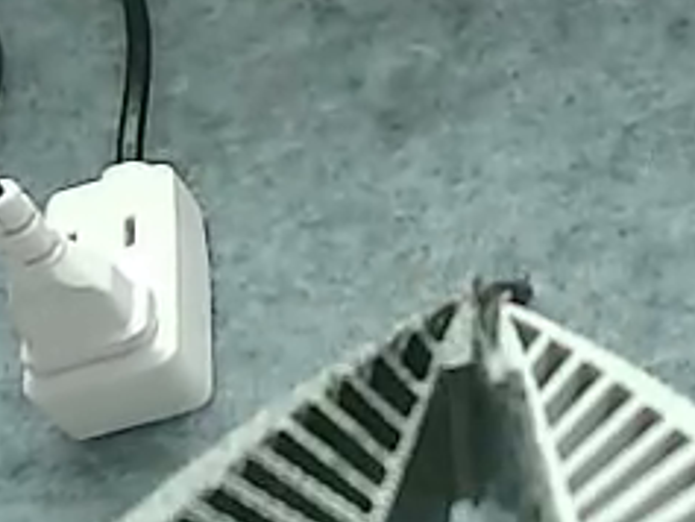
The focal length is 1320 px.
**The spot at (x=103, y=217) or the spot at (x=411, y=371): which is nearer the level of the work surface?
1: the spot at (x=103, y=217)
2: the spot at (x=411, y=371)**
1

